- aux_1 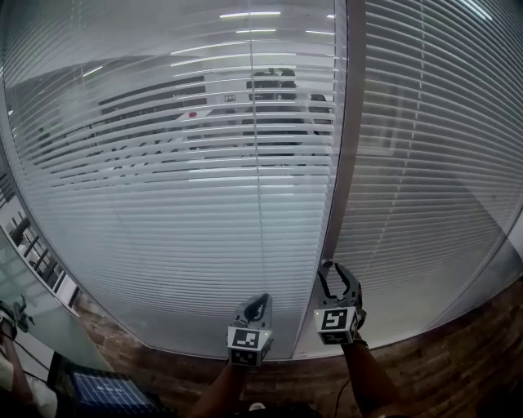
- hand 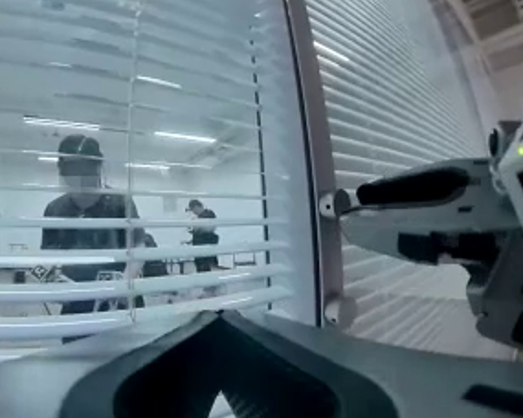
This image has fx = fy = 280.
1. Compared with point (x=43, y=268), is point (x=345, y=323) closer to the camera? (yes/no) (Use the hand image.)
No
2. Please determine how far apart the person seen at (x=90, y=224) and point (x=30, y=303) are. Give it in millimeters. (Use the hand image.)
65 mm
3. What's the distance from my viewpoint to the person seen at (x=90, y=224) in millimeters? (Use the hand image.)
161 mm
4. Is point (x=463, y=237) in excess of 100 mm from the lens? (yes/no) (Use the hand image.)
Yes
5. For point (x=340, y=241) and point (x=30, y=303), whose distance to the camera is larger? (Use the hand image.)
Point (x=340, y=241)
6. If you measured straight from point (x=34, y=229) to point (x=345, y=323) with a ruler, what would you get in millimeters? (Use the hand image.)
266 mm
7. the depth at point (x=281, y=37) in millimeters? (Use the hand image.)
274 mm
